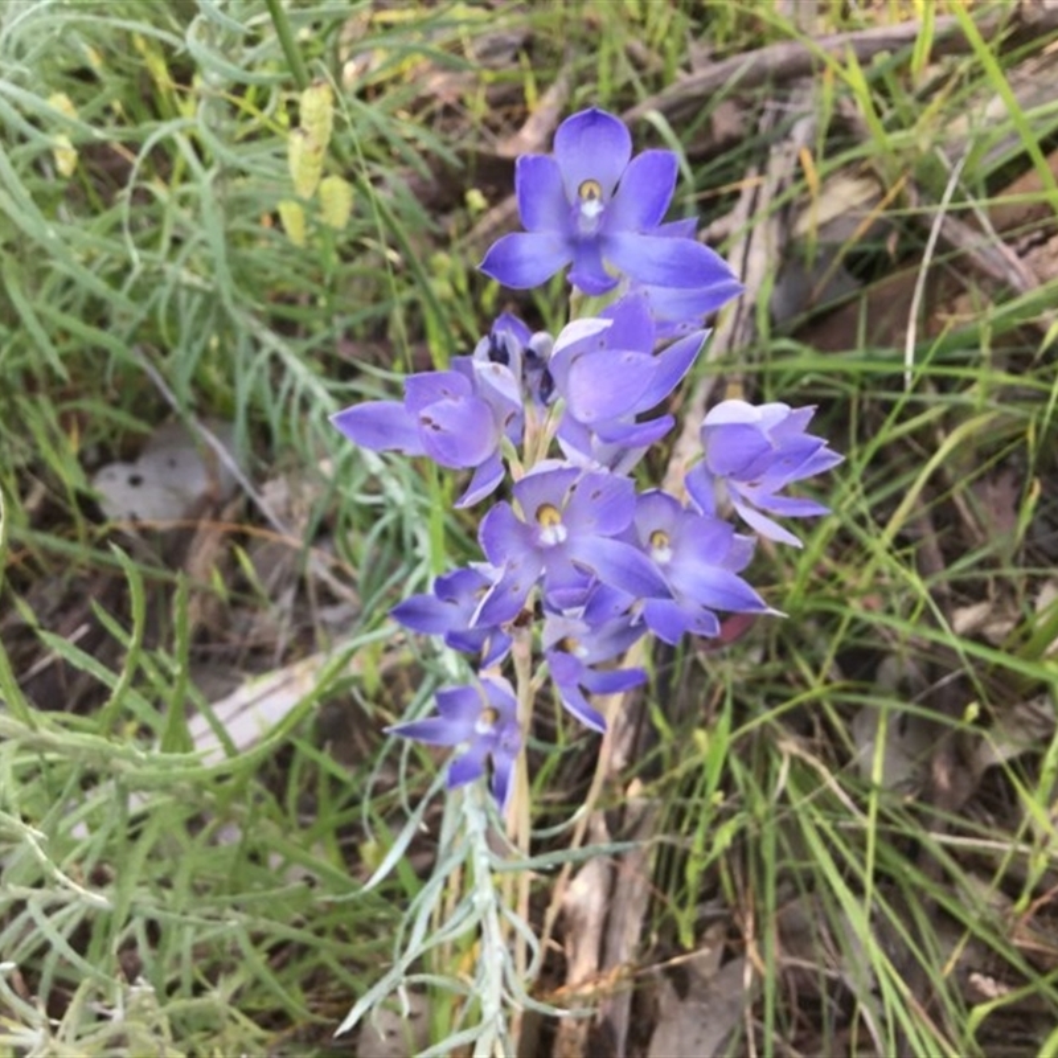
Q: Compute the depth of the purple orchid flower located at (597, 216) in camera coordinates. I need it in m. No need to be exact. Reply in plain English.
A: That's 0.29 m.
Q: Estimate depth: the flower stem located at (520, 803). I need it in m. No need to be exact. Reply in plain English.
A: 0.37 m from the camera.
Q: Estimate the distance from the camera to the orchid petal located at (664, 259). I need it in m. No need to be exact. Reply in plain English.
A: About 0.28 m from the camera.
Q: Estimate depth: the surface at (496, 70). I need it in m. No need to be exact. Reply in plain English.
A: About 0.50 m.
Q: I need the actual distance from the surface at (496, 70) to the flower stem located at (520, 803), not the on-screen one. I need it in m. No need to be exact. Reply in plain English.
A: Best guess: 0.22 m.
Q: i need the depth for the surface at (1020, 179)
I need it in m. No need to be exact. Reply in plain English.
A: Somewhere near 0.43 m.
Q: Along the viewing direction, how far away is the surface at (983, 253) (m)? No need to be exact. Reply in plain English.
A: That's 0.42 m.
